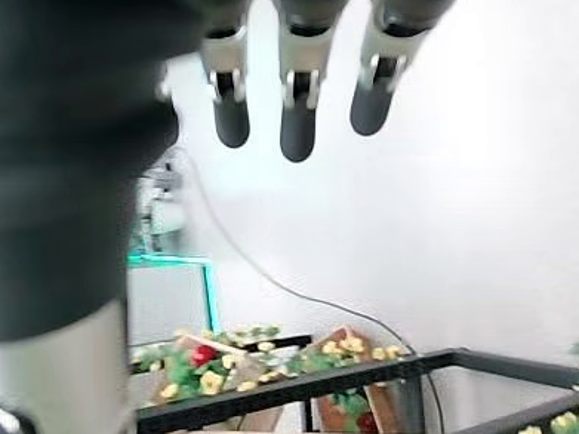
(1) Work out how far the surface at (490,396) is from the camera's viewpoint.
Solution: Somewhere near 101.9 centimetres.
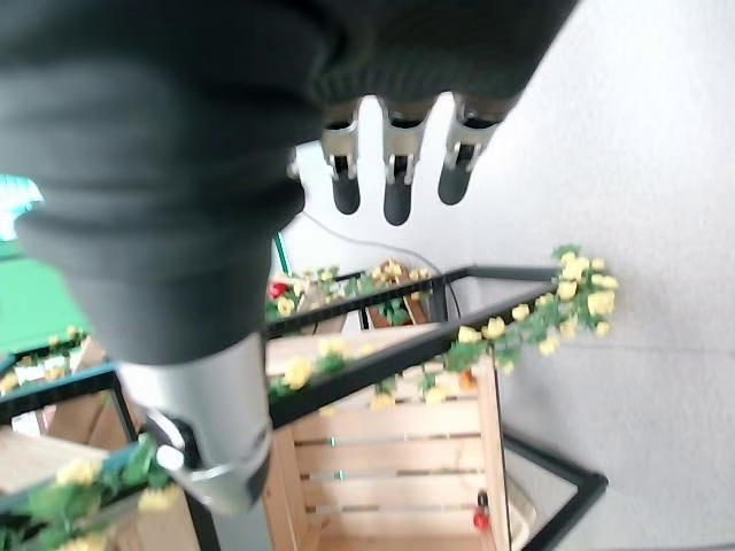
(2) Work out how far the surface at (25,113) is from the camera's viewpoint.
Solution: Somewhere near 4.7 centimetres.
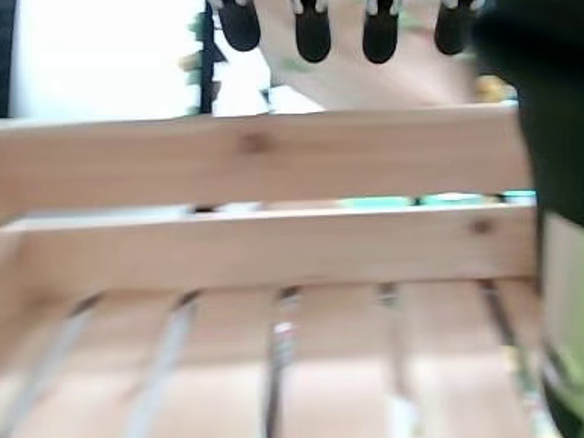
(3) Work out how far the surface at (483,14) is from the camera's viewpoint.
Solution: Somewhere near 6.7 centimetres.
